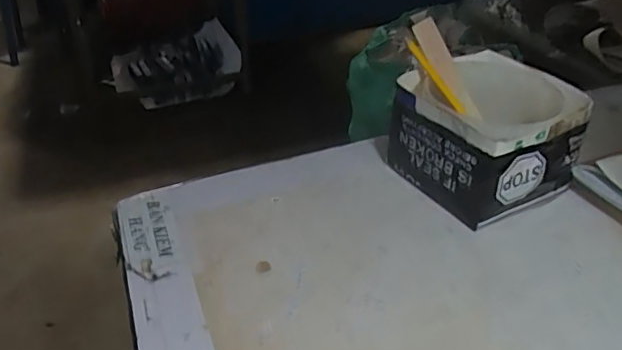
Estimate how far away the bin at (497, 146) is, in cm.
54.9
